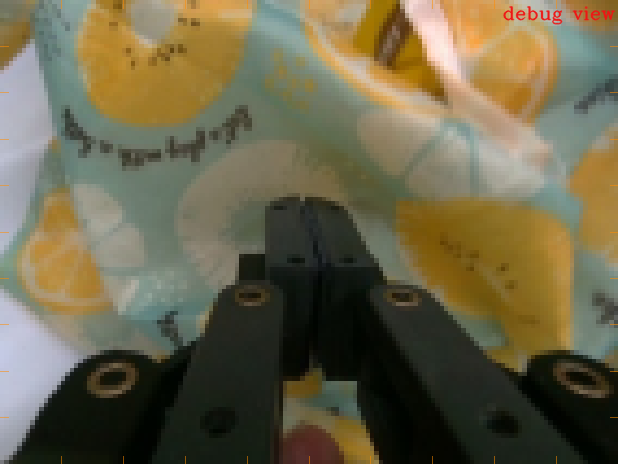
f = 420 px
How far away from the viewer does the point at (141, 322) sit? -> 12.3cm
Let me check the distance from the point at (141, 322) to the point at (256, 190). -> 5.3cm
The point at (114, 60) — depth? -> 10.6cm
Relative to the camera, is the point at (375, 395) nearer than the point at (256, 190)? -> yes
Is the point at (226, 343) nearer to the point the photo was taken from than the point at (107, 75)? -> yes
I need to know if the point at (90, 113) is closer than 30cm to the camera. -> yes
